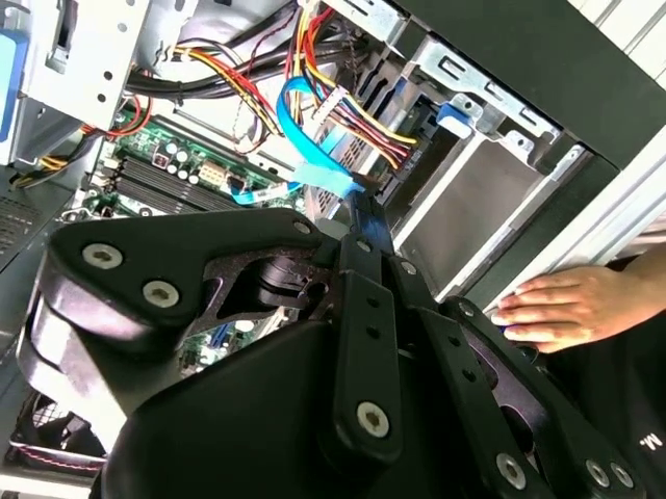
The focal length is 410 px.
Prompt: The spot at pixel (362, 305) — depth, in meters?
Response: approx. 0.092 m

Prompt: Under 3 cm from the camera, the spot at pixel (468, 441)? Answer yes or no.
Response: no

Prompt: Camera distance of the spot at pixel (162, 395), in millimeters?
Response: approx. 61 mm

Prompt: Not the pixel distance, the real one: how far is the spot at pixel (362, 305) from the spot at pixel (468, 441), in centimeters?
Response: approx. 3.4 cm

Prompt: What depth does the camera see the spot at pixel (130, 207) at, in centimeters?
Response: approx. 35.5 cm

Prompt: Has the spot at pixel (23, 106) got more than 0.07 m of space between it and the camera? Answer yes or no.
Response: yes

